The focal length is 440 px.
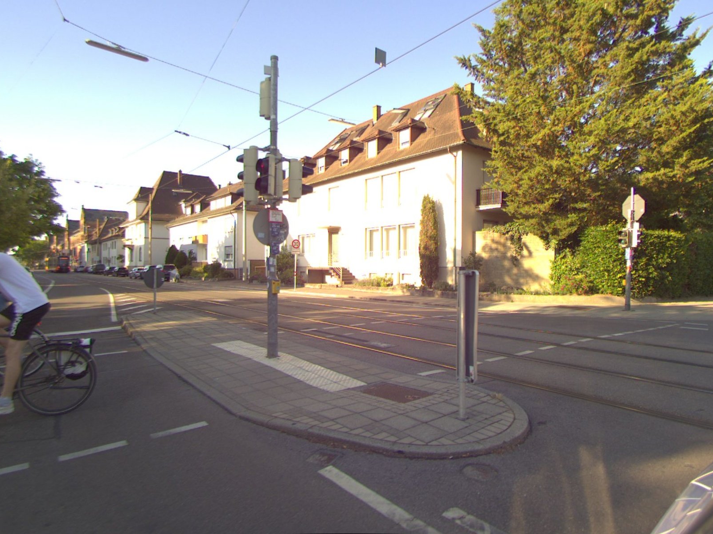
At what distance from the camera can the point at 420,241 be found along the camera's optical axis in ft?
77.5

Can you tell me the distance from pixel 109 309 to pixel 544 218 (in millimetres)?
17126

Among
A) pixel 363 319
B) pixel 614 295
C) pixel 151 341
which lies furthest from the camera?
pixel 614 295

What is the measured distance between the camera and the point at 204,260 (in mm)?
51252

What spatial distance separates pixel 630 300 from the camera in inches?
631

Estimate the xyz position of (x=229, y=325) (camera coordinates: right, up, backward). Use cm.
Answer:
(-291, -130, -1007)

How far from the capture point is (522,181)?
720 inches

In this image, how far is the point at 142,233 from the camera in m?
67.8

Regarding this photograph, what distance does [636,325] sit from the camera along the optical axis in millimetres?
11263

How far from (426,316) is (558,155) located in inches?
444

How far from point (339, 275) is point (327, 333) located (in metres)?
19.5

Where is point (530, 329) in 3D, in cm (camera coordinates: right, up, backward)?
(395, -136, -1010)

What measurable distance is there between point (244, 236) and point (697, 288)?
34.4m

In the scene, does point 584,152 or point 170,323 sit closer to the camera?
point 170,323

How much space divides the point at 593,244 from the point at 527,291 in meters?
3.22

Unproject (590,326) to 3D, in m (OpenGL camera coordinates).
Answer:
(5.65, -1.38, -10.81)

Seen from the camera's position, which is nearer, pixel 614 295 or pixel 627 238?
pixel 627 238

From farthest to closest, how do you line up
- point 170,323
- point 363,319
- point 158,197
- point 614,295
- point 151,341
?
1. point 158,197
2. point 614,295
3. point 363,319
4. point 170,323
5. point 151,341

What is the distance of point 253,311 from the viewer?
45.8ft

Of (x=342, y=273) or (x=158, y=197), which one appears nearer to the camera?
(x=342, y=273)

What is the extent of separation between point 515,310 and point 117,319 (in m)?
12.4

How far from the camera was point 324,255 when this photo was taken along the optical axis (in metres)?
32.5

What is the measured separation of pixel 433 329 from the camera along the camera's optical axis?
1009 centimetres
